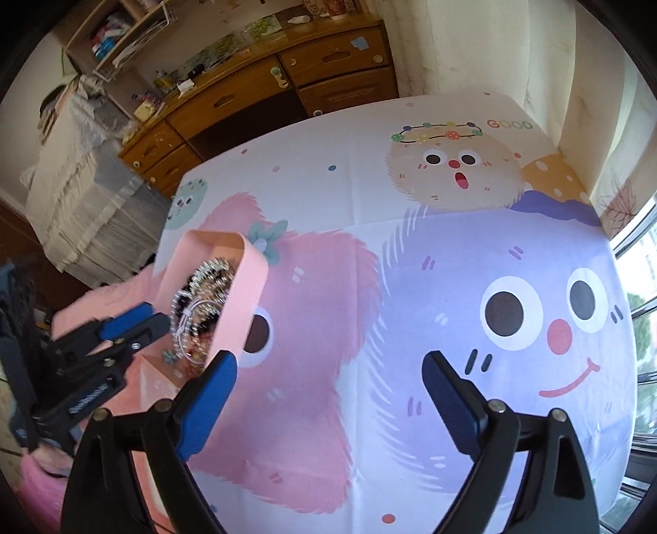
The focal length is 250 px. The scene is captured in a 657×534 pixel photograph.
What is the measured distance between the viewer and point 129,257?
1.272m

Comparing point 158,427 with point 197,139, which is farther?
point 197,139

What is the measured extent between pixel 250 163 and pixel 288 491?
0.452 m

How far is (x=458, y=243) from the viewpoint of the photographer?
0.217 meters

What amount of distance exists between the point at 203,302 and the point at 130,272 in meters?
1.686

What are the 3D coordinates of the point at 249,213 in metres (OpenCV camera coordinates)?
(-0.108, -0.094, 0.320)

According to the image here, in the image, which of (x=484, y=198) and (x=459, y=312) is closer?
(x=459, y=312)

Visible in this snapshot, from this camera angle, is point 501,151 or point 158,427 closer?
point 158,427

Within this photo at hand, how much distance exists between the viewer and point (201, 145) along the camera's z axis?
2.705 feet

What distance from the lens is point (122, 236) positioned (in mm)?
1102

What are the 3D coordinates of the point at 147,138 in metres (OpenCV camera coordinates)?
(-0.754, -0.599, 0.703)

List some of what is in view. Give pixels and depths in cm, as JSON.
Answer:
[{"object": "box", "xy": [246, 288], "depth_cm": 24.3}]

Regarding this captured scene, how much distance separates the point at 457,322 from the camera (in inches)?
7.66

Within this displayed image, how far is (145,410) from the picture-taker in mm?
273

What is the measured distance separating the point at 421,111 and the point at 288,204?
248mm

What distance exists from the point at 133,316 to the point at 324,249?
8.12 inches

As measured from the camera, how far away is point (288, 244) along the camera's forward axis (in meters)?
0.278

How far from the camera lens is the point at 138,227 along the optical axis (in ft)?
3.463
